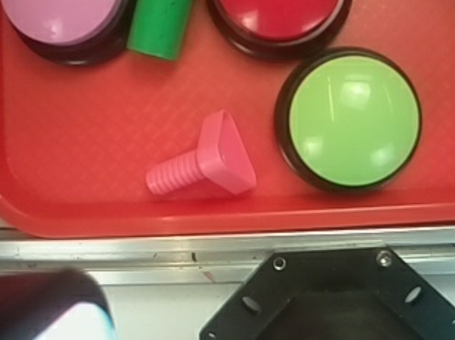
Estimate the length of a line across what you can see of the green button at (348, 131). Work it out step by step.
Physical size ≈ 7.9 cm
Edge pixels: (348, 49), (348, 190)
Size in pixels = 190 - 49 = 141 px
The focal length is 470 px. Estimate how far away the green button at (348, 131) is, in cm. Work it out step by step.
Distance = focal length · physical size / size in pixels = 470 · 7.9 / 141 = 26.3 cm
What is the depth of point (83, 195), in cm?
28.4
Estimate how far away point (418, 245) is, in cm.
28.3
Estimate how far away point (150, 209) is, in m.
0.277
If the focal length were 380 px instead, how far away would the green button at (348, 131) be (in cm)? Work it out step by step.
Distance = focal length · physical size / size in pixels = 380 · 7.9 / 141 = 21.3 cm
